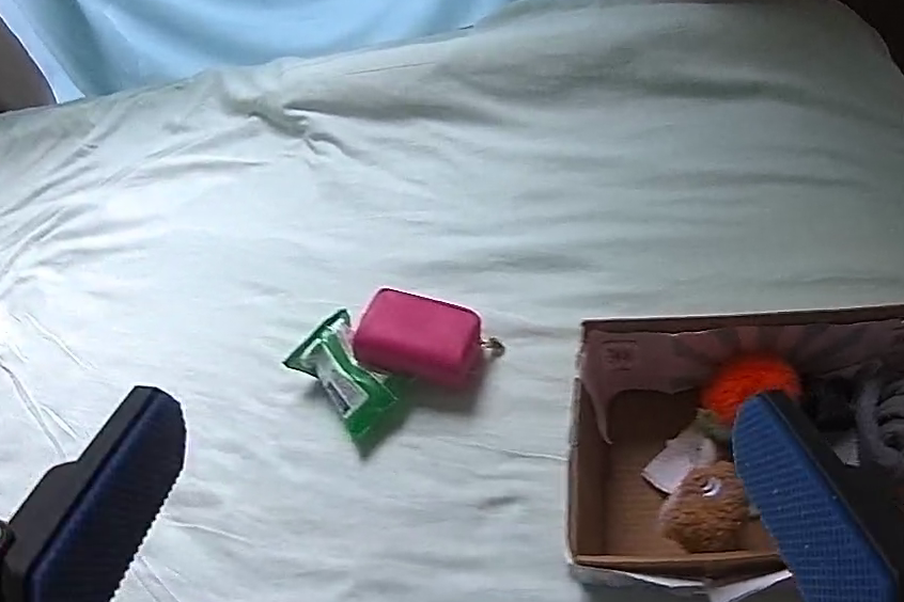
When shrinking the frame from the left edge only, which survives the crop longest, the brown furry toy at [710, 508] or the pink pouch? the brown furry toy
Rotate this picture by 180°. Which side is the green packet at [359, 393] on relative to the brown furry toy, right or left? right
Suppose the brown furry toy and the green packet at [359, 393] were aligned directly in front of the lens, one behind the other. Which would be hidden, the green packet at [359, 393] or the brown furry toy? the green packet
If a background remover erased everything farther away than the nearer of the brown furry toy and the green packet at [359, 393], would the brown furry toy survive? yes
